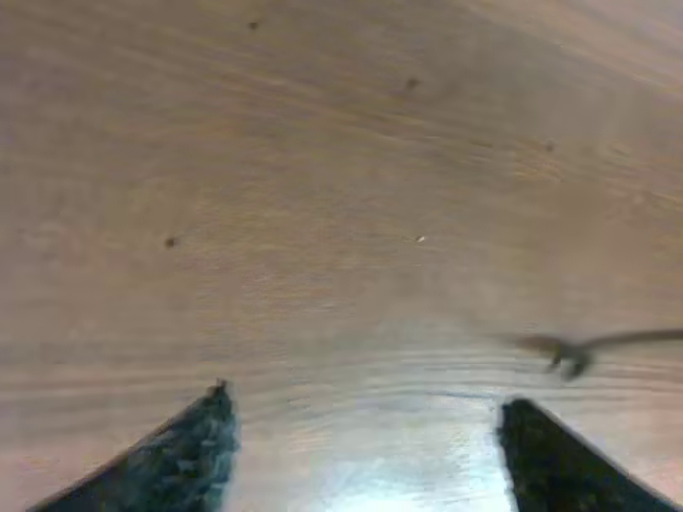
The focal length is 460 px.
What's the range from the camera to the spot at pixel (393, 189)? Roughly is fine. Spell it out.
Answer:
Twelve inches
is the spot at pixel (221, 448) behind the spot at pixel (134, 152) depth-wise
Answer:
No
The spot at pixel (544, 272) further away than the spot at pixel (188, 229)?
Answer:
Yes
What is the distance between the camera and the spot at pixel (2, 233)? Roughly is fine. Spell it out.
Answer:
Nine inches
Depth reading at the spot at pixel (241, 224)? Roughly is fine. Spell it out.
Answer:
Ten inches
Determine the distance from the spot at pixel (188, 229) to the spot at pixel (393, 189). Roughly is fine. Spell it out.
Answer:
Five inches
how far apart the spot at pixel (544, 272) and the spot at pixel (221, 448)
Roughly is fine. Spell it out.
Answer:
Twelve inches
